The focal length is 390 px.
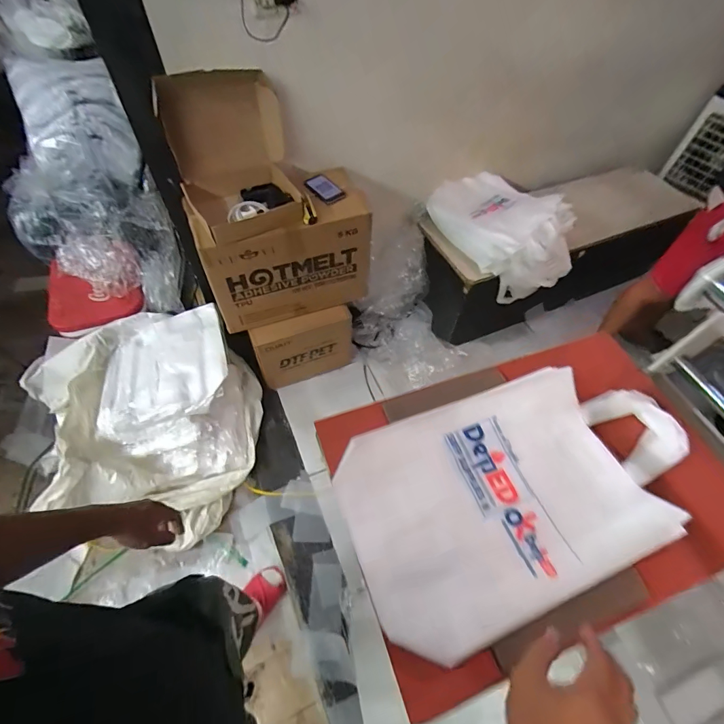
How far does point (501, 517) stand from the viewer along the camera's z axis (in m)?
0.56

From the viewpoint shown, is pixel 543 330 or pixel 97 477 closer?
pixel 97 477

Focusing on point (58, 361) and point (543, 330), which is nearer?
point (58, 361)

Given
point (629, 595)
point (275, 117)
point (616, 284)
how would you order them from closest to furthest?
point (629, 595)
point (275, 117)
point (616, 284)

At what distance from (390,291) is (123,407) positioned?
1.04 meters

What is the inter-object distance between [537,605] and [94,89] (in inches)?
87.65

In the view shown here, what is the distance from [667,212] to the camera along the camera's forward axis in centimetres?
167.4

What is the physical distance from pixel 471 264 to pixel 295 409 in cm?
91.8

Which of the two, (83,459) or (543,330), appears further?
(543,330)

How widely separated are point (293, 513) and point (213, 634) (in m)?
0.84

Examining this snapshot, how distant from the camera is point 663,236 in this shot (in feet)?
5.80

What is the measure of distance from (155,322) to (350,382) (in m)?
0.81

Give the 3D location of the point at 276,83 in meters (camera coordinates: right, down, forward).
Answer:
(-0.224, -0.732, 1.024)

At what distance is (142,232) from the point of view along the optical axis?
1.64 meters

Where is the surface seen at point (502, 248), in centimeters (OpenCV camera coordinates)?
(50.4, -40.8, 139.7)

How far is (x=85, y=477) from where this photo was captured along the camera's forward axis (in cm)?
117.6

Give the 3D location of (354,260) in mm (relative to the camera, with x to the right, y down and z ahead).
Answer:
(-27, -347, 1329)

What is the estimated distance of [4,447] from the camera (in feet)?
4.87

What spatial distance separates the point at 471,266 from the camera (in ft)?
4.81

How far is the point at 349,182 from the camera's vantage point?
1351mm

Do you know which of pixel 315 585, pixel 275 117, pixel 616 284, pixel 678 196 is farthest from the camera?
pixel 616 284

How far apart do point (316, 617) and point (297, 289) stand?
1.04m

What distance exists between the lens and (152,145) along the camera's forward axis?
1099 millimetres
